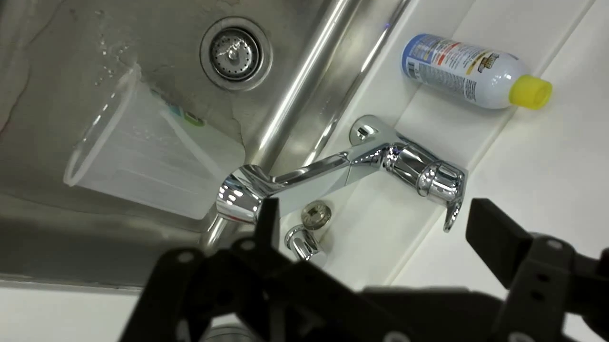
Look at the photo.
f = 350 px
**The yellow-capped bottle at [478, 72] width (m)?**
Approx. 0.066 m

**So how far away from us is the yellow-capped bottle at [478, 72] in this picture (m)?**
Approx. 0.412 m

**Depth of the tap at [383, 151] from the viewer (m)?**
Approx. 0.457 m

**Need the yellow-capped bottle at [478, 72]'s length. Use m.**
Approx. 0.201 m

